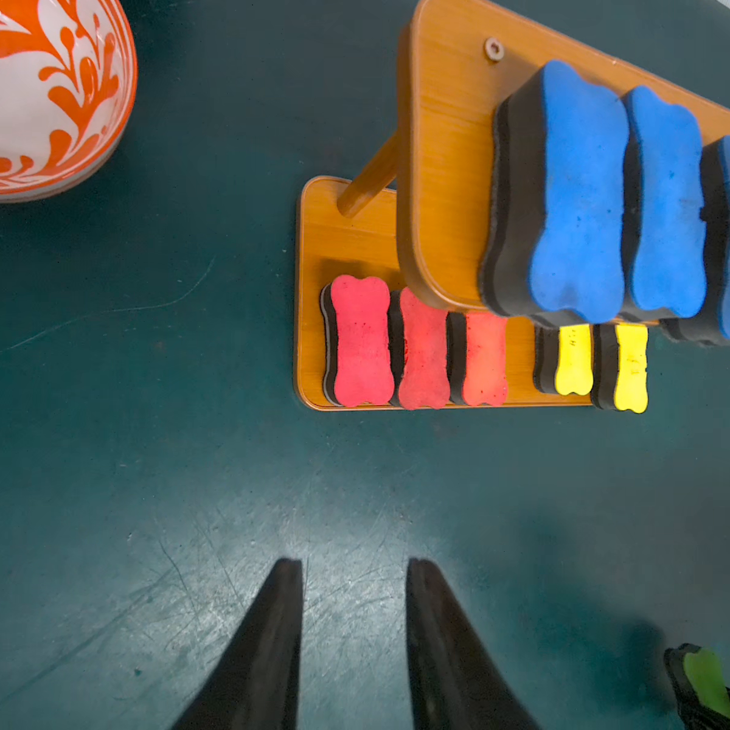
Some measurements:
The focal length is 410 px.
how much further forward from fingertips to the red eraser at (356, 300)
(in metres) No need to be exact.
0.16 m
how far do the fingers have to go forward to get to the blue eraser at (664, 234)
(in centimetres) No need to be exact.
7 cm
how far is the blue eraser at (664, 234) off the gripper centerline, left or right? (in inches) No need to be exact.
4 in right
